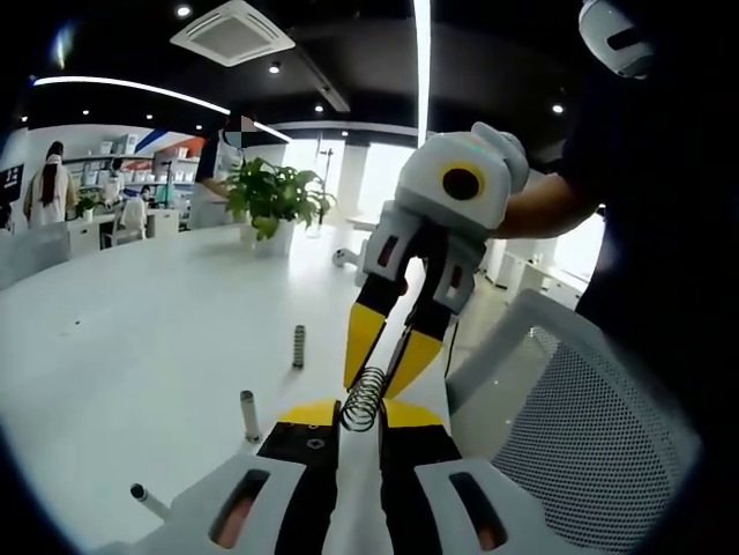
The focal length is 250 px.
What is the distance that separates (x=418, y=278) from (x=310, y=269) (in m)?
0.36

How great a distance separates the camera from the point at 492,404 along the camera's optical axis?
0.786ft

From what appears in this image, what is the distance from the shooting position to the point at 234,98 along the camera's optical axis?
3.32 meters

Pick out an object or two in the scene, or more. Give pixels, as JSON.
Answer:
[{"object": "edge pin", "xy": [144, 500]}]

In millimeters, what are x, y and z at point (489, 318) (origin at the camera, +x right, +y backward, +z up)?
(1540, -2746, -389)

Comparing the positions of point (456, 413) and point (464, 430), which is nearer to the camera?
point (464, 430)

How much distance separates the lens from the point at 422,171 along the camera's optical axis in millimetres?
136

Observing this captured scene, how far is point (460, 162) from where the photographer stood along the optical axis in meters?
0.12

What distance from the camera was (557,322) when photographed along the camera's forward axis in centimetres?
21.1

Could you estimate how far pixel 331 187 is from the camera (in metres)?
4.98

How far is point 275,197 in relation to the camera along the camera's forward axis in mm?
703

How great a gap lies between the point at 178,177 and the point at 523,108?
6056mm

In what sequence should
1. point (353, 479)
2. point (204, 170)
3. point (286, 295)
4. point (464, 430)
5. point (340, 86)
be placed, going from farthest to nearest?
point (340, 86) > point (204, 170) > point (286, 295) > point (464, 430) > point (353, 479)

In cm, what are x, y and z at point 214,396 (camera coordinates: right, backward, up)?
(-15.9, -20.4, -11.5)

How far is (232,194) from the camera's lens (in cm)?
70.6

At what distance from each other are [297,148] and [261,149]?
964mm

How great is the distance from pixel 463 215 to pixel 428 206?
25mm

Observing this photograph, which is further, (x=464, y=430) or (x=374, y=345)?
(x=464, y=430)
